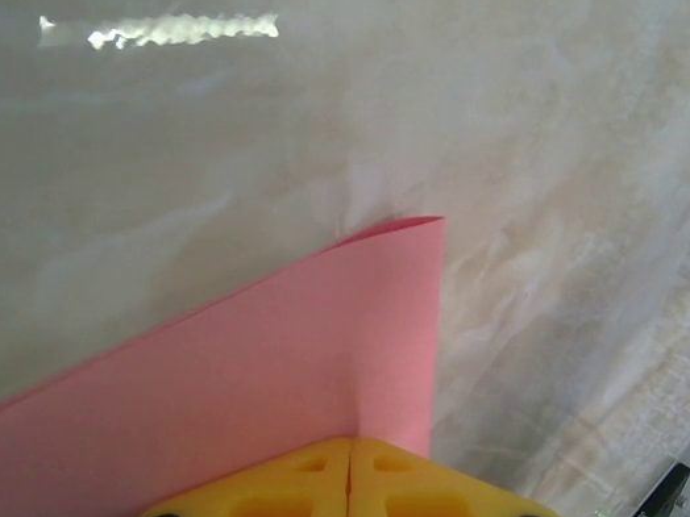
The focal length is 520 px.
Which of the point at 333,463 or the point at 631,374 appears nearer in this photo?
the point at 333,463

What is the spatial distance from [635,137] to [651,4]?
29mm

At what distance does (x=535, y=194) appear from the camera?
0.099 metres

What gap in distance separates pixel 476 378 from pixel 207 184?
0.081 m

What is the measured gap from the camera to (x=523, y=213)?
99mm

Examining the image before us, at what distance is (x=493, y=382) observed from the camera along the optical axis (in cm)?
12.0

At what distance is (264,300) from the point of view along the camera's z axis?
0.065 m

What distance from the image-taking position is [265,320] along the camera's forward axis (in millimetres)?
66

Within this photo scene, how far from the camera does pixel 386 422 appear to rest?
0.306ft

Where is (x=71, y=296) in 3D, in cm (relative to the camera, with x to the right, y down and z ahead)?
(-2.6, 0.4, 4.9)

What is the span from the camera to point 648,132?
122 mm

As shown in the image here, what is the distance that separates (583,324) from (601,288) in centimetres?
1.1

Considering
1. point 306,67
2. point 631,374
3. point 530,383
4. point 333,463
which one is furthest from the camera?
point 631,374

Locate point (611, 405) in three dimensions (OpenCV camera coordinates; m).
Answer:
(0.105, 0.058, 0.201)

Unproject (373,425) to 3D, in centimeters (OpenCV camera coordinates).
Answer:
(0.5, 3.0, 9.1)

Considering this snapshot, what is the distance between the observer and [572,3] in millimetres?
83

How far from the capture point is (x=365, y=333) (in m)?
0.080

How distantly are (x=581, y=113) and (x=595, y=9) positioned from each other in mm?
18

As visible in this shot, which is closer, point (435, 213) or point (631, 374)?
point (435, 213)

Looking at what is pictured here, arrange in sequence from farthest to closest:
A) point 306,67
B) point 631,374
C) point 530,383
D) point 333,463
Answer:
point 631,374, point 530,383, point 333,463, point 306,67

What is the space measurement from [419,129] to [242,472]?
0.180 feet

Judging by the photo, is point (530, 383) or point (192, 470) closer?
point (192, 470)

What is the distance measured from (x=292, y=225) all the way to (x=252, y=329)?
0.014 meters
